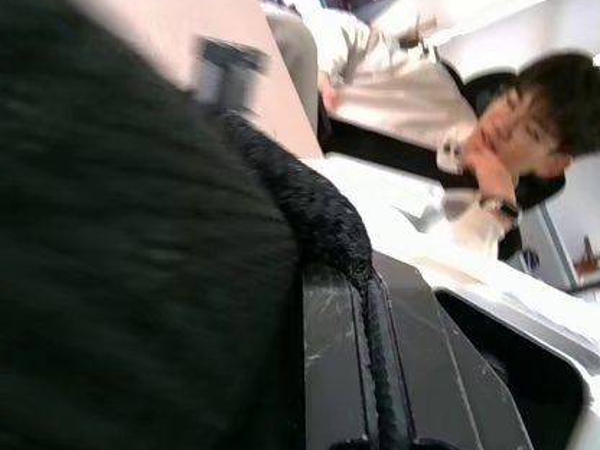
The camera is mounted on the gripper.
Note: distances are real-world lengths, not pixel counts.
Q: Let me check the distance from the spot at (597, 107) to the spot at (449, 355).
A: Measured in 3D, the distance from the spot at (597, 107) to the spot at (449, 355) is 101.9 centimeters.
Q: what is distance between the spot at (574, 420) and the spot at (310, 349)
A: Taking depth into account, the spot at (574, 420) and the spot at (310, 349) are 7.6 centimeters apart.
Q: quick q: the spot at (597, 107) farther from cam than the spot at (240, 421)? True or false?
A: true
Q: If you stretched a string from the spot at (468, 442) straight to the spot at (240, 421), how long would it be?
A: The distance of the spot at (468, 442) from the spot at (240, 421) is about 2.6 centimeters.
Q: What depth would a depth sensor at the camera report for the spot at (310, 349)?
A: The camera depth at the spot at (310, 349) is 6.4 centimeters.
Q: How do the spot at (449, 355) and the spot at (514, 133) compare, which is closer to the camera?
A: Comparing the spot at (449, 355) with the spot at (514, 133), the nearer to the camera is the spot at (449, 355).
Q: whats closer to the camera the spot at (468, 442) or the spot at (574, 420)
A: Between the spot at (468, 442) and the spot at (574, 420), the lens is nearest to the spot at (468, 442).
